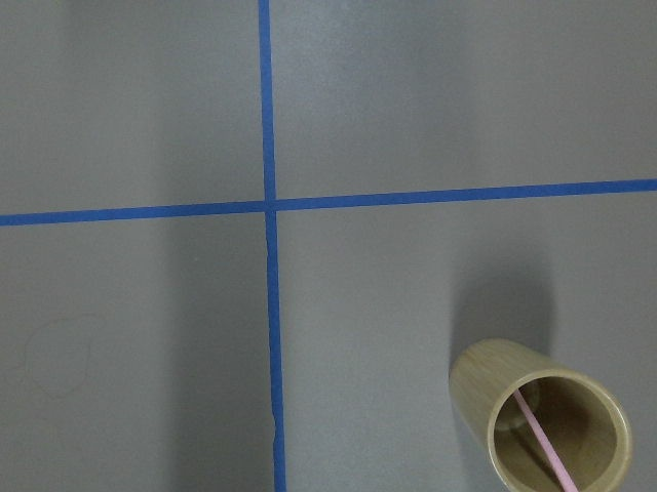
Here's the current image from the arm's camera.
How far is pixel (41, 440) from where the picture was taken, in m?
About 0.420m

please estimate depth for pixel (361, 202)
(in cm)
About 41.0cm

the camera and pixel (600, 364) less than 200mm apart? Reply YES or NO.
NO

